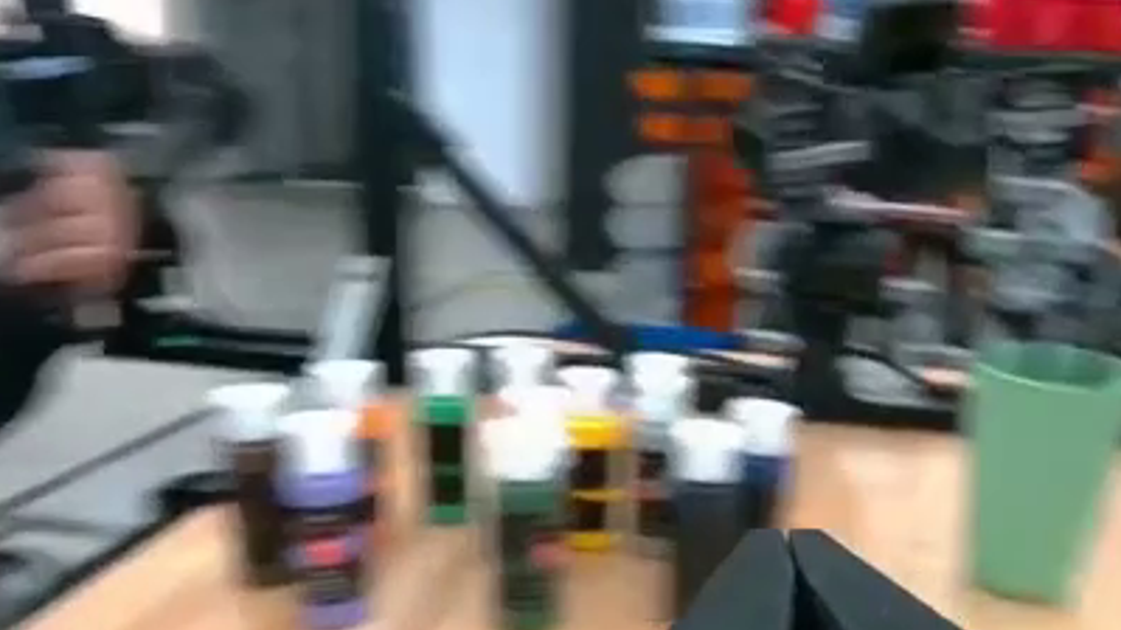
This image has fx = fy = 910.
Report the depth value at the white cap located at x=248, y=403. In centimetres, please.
Roughly 43.0 centimetres.
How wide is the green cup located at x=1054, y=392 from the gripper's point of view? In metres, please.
It's about 0.066 metres across.
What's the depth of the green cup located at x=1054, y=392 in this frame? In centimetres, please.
The depth is 43.0 centimetres.
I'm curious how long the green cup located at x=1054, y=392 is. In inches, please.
I'd put the green cup located at x=1054, y=392 at 5.5 inches.
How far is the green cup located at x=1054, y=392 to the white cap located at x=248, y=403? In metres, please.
roughly 0.382 metres
